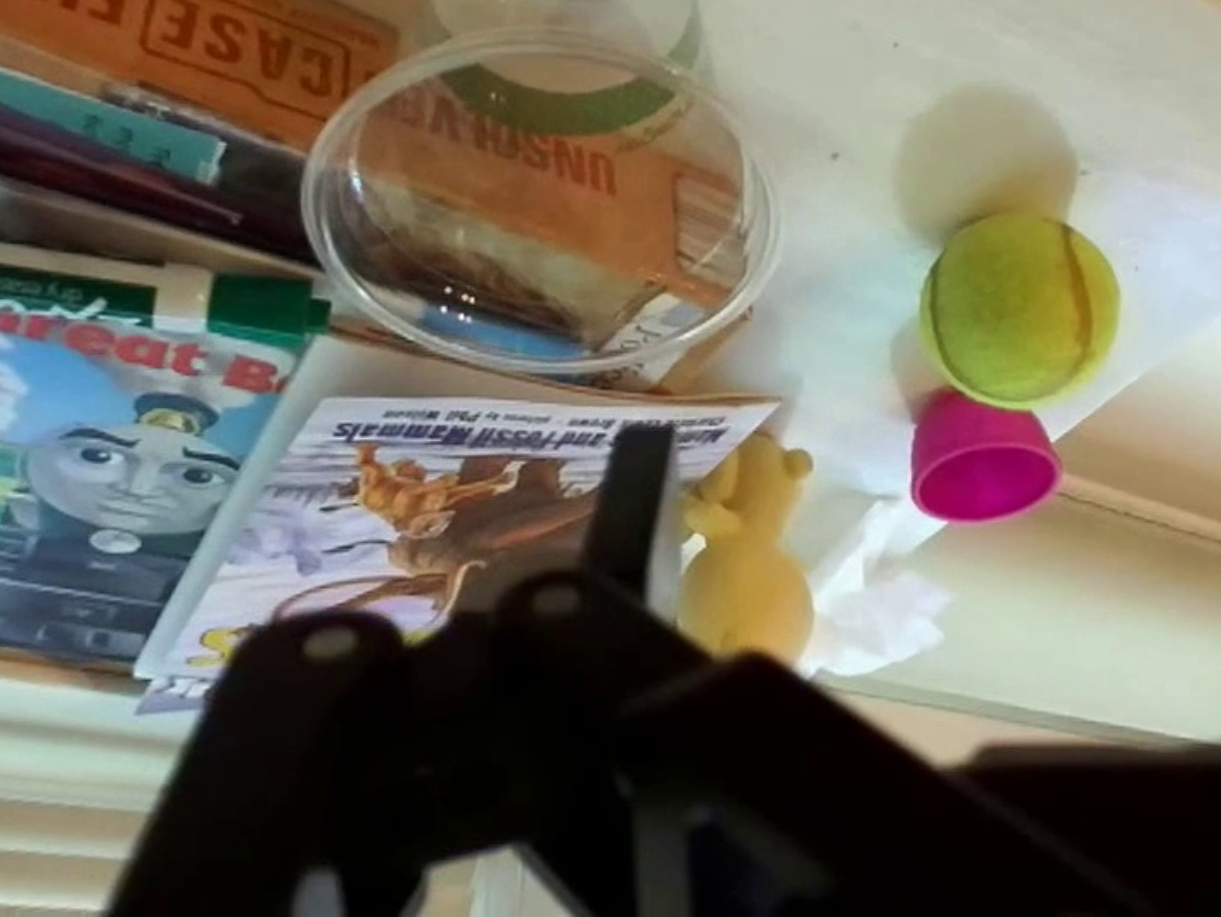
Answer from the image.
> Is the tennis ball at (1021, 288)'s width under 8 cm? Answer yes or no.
yes
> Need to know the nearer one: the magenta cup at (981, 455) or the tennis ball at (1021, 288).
the tennis ball
